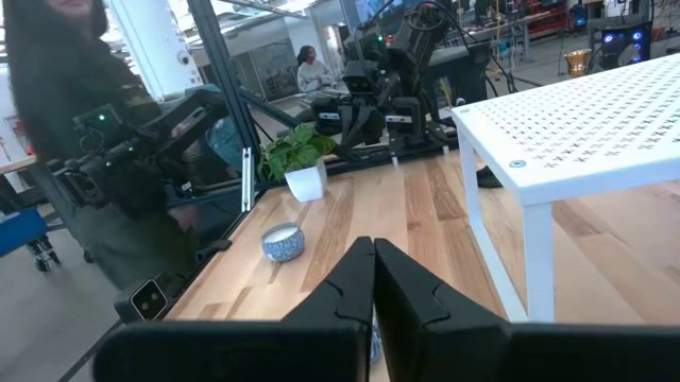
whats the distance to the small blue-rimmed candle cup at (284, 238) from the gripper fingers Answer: About 15.0 in from the small blue-rimmed candle cup at (284, 238).
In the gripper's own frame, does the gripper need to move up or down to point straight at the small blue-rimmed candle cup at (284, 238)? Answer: In the gripper's frame, pointing straight at the small blue-rimmed candle cup at (284, 238) requires the gripper to move down.
